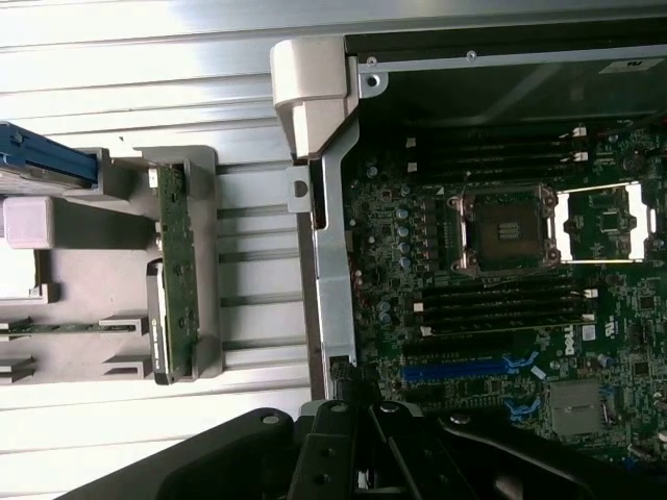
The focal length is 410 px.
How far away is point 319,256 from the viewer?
0.697 ft

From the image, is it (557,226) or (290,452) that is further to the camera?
(557,226)

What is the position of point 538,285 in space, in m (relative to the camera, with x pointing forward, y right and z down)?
(0.354, 0.179, 0.027)

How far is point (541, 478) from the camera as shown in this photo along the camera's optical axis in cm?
8.3

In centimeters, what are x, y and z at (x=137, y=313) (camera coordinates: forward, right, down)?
(36.4, -17.4, 5.2)

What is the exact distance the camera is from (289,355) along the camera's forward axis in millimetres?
371

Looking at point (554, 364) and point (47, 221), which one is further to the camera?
point (554, 364)

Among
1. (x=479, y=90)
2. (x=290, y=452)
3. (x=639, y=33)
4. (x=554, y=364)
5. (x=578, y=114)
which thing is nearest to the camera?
(x=290, y=452)

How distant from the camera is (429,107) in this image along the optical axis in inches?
11.38

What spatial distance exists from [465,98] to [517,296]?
17.7cm

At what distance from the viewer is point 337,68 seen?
200 mm

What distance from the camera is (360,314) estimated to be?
0.343 meters

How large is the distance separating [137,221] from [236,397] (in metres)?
0.178

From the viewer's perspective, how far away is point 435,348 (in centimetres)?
35.4

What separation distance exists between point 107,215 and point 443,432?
279mm

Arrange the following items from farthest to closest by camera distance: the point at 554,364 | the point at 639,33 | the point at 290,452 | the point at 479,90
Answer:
the point at 554,364
the point at 479,90
the point at 639,33
the point at 290,452

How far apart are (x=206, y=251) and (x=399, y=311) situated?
17.8 cm

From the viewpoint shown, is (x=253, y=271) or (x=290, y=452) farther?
(x=253, y=271)

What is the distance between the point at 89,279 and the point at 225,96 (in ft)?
0.671

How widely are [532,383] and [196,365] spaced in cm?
28.7

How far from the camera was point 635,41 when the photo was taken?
0.668 ft

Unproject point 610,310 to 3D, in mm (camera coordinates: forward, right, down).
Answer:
(359, 245, 49)

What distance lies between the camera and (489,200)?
13.89 inches
